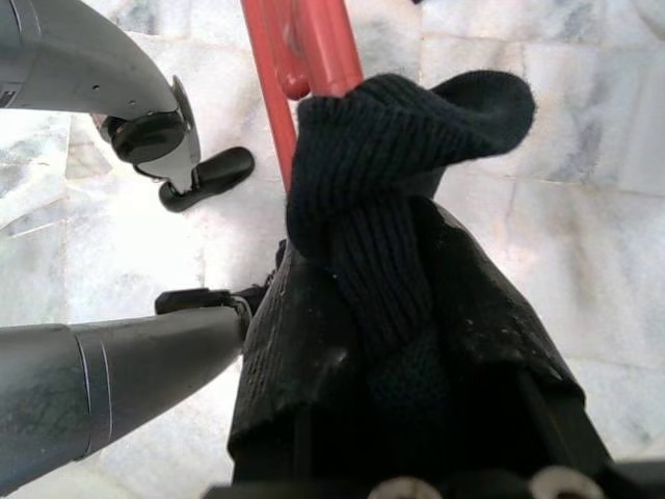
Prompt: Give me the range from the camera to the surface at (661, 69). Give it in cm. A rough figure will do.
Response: 81 cm.

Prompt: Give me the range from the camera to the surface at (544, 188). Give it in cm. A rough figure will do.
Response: 79 cm.

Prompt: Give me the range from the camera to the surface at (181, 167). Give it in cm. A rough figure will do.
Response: 57 cm.

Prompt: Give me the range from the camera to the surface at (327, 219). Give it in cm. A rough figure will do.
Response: 6 cm.

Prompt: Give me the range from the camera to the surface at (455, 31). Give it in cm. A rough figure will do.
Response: 83 cm.

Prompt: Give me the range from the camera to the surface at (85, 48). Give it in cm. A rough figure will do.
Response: 31 cm.

